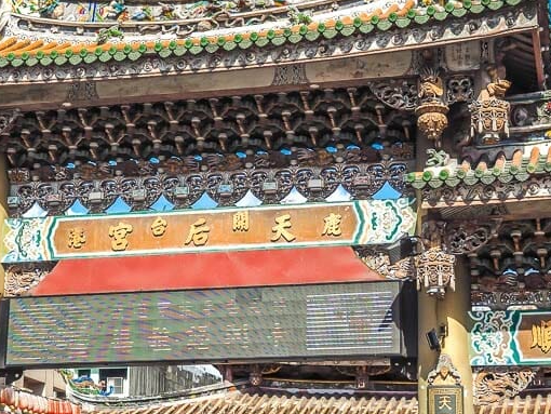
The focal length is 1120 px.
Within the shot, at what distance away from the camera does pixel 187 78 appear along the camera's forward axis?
10.9 meters

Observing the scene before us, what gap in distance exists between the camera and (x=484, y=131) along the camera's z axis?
10.1 meters

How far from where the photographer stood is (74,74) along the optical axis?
10929 millimetres

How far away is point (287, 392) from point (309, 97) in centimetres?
1283

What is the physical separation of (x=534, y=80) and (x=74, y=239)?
485 centimetres

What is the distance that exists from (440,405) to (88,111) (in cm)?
453

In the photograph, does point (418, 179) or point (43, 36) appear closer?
point (418, 179)

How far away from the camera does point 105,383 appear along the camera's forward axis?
1283 inches

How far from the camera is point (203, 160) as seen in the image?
37.1ft

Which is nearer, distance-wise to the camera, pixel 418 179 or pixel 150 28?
pixel 418 179

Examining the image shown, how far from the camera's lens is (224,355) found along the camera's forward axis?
34.7ft

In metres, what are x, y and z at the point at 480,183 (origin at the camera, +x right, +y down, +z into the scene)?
(1.76, -0.20, 9.64)

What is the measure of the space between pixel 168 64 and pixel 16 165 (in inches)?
87.0

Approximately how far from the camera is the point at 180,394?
22.1m

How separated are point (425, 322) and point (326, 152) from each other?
6.43 feet

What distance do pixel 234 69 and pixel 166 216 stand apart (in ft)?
5.49

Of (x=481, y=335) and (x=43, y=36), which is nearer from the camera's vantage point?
(x=481, y=335)

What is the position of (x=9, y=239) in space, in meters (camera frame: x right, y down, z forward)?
(-2.77, 0.34, 11.52)

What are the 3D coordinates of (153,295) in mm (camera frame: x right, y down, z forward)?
(-1196, 872, 10958)

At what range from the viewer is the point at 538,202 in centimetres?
965

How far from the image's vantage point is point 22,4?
12.6m
